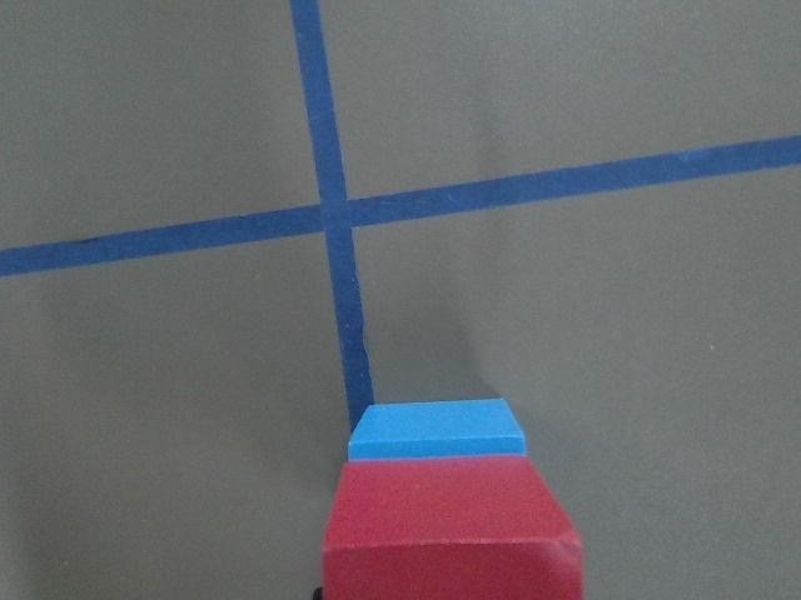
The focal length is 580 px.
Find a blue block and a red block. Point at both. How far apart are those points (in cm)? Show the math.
Blue block: pixel (433, 430), depth ≈ 17.4 cm
Red block: pixel (449, 518), depth ≈ 13.6 cm
Gap across the image ≈ 1.2 cm
Depth gap = 17.4 - 13.6 = 3.8 cm
Distance = √(gap across the image² + depth gap²) = √(1.2² + 3.8²) = 4.0 cm
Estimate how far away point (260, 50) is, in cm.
21.1
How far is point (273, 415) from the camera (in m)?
0.218
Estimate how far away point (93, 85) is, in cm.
21.6
